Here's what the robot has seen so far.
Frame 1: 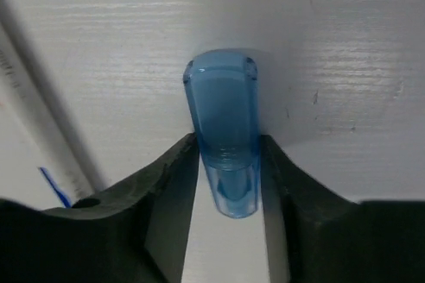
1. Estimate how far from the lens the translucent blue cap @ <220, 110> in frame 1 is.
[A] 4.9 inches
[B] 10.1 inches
A
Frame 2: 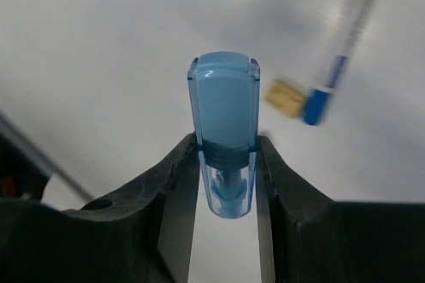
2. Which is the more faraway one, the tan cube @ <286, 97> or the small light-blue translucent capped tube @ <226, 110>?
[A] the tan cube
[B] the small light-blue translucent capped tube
A
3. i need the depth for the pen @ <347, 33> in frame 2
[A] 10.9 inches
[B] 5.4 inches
A
